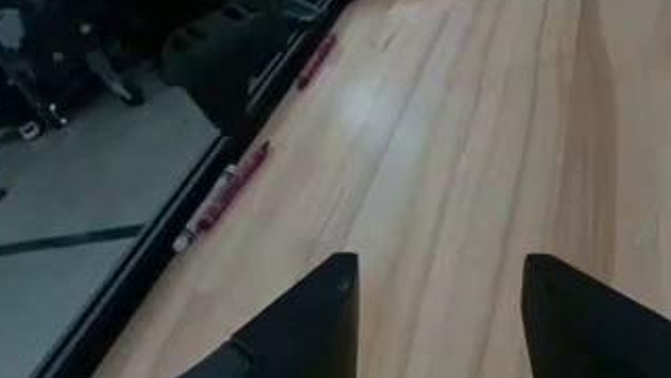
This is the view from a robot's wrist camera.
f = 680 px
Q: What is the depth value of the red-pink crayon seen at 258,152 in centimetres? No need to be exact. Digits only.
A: 50
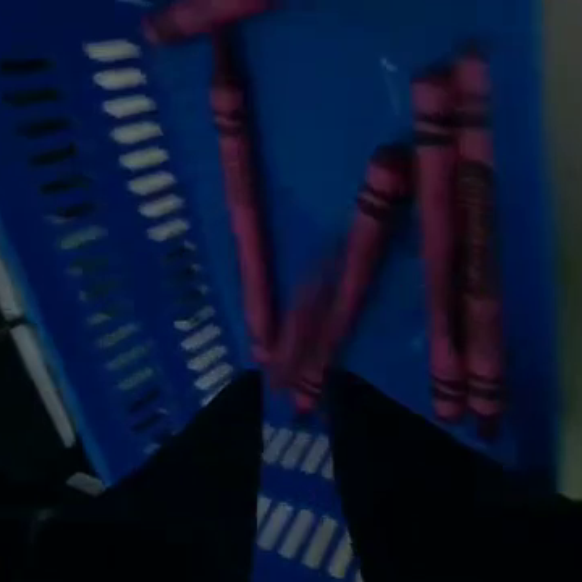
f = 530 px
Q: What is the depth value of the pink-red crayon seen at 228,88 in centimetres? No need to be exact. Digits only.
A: 12
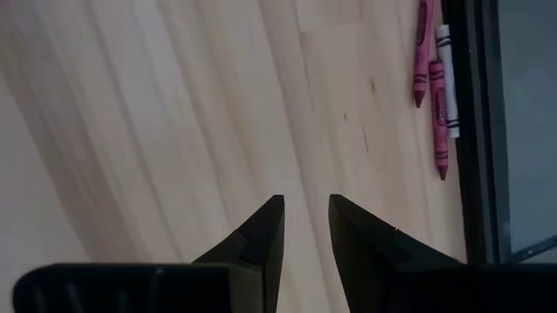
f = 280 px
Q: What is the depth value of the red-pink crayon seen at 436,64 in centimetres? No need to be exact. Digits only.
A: 20
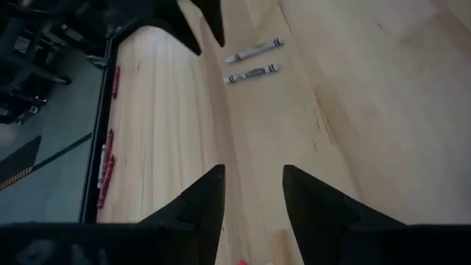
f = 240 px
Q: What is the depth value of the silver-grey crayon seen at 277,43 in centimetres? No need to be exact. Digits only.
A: 32
